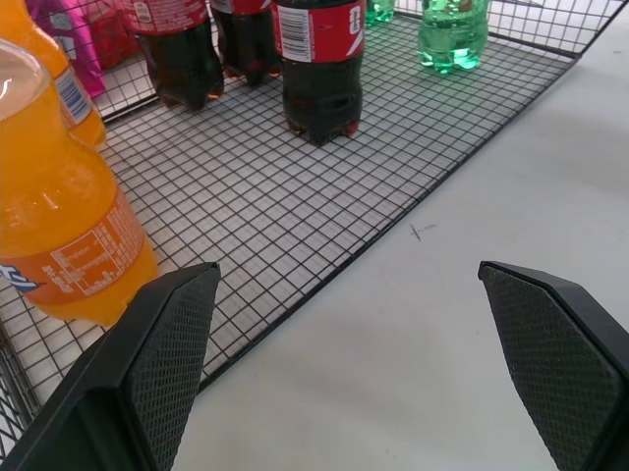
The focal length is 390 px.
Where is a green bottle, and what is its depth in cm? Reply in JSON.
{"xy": [453, 29], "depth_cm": 32.8}
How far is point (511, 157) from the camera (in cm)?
27.5
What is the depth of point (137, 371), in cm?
6.0
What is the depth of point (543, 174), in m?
0.261
